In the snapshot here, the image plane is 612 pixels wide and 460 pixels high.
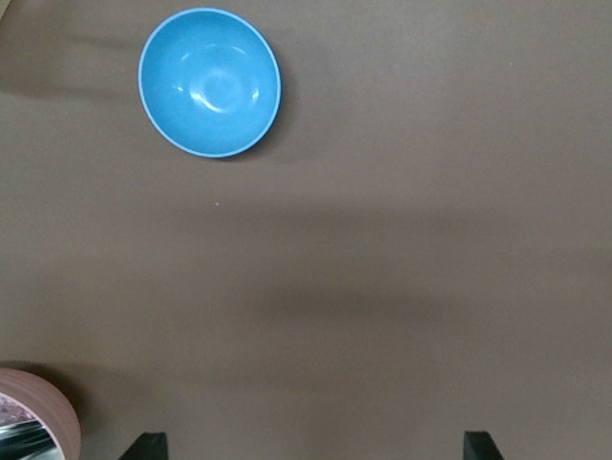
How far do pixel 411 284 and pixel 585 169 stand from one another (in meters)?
0.226

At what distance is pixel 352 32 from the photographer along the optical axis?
0.510 meters

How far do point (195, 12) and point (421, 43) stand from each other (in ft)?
0.725

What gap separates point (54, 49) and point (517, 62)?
18.75 inches

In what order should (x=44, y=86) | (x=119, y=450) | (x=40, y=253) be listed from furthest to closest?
(x=119, y=450)
(x=40, y=253)
(x=44, y=86)

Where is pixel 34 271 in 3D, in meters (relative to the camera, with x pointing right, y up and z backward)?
(-0.316, -0.049, -0.607)

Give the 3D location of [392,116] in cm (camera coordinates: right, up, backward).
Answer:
(9.1, 11.9, -52.4)

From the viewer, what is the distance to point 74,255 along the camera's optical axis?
0.597 metres

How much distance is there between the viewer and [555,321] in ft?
1.829

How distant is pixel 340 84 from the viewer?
52.3cm

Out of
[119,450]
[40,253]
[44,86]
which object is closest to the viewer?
[44,86]

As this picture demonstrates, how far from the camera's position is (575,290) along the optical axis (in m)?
0.547

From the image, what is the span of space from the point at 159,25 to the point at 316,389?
0.443 metres

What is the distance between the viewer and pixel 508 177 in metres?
0.526

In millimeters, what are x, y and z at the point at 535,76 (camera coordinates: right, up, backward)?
(236, 158, -500)

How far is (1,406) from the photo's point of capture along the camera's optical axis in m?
0.617

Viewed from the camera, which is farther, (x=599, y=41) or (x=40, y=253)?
(x=40, y=253)

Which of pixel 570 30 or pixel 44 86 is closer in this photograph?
pixel 570 30

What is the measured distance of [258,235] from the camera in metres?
0.569

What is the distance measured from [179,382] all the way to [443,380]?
1.068 ft

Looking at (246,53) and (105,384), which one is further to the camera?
(105,384)

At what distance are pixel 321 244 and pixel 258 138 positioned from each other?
137mm

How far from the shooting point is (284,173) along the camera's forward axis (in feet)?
1.804
